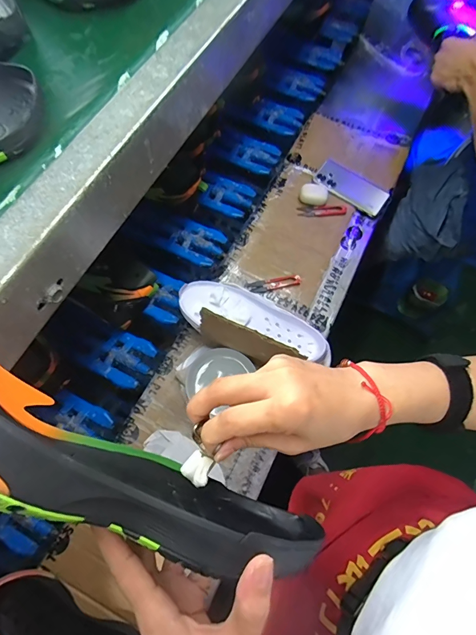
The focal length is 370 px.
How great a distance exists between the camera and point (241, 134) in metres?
0.874

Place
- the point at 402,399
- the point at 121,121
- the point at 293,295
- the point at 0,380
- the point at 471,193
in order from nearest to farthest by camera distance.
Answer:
the point at 0,380, the point at 402,399, the point at 121,121, the point at 293,295, the point at 471,193

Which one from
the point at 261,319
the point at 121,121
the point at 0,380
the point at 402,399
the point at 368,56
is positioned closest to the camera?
the point at 0,380

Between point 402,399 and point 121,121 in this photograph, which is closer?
point 402,399

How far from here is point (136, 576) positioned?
22.3 cm

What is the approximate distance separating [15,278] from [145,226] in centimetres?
52.7

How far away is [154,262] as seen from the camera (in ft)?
3.054

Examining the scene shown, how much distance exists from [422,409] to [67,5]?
1.701ft

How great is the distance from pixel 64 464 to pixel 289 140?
91.0cm

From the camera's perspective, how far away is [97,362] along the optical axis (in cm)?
67.2

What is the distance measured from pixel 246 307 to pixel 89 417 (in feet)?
1.064

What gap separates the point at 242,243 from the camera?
725 millimetres

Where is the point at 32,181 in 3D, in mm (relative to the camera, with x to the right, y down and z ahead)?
(-167, -110, 298)

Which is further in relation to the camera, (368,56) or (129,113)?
(368,56)

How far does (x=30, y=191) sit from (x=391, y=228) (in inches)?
35.15

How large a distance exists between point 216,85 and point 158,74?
9.6cm

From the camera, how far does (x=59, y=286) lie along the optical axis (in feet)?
1.060

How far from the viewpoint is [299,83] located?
96.9 centimetres

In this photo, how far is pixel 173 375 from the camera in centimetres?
61.3

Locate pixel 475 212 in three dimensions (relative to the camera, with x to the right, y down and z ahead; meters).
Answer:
(0.512, -0.226, 0.795)

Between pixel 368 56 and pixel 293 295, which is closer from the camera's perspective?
pixel 293 295

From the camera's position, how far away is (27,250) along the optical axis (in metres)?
0.274

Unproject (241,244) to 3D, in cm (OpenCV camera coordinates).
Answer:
(0.7, -14.5, 72.5)
